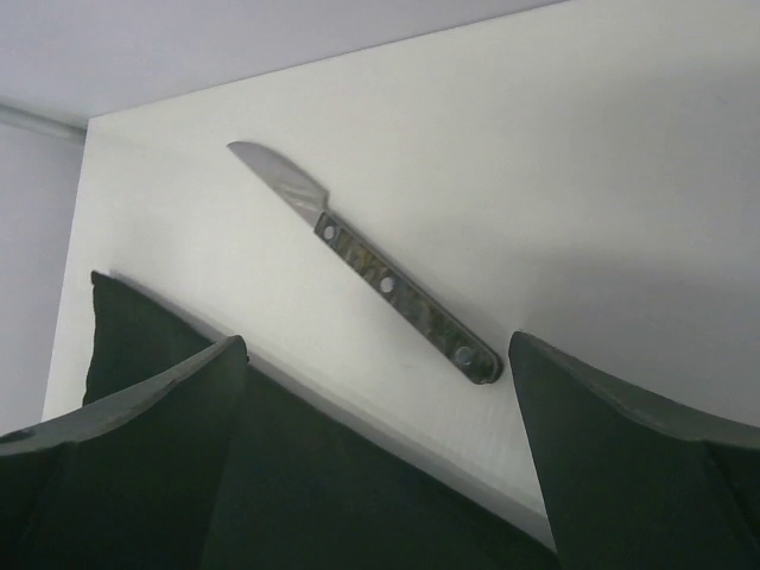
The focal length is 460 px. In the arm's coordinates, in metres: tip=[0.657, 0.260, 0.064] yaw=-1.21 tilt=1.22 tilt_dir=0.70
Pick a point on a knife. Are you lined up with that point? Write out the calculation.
Knife: at (466, 350)
Where the gripper would land if lowered straight down: (437, 350)
Gap right in the picture ≈ 0.011 m
Gap up in the picture ≈ -0.001 m
Picture right, in the arm's axes = (cos(yaw), sin(yaw)) = (cos(-1.21), sin(-1.21)) = (0.353, -0.936)
Picture up, in the arm's axes = (-sin(yaw), cos(yaw)) = (0.936, 0.353)
Move = gap right · picture right + gap up · picture up = 0.011 · (0.353, -0.936) + (-0.001) · (0.936, 0.353) = (0.003, -0.011) m
Target = tip + move = (0.657, 0.260) + (0.003, -0.011) = (0.660, 0.249) m
Length of the move = √(0.003² + (-0.011)²) = 0.011 m
Lined up (within 0.02 m)? 0.011 < 0.02, so yes
